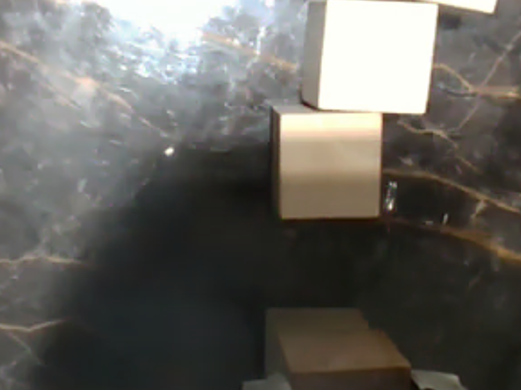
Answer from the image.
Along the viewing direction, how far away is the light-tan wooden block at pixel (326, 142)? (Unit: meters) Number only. 0.225
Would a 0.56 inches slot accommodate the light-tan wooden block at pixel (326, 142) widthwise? no
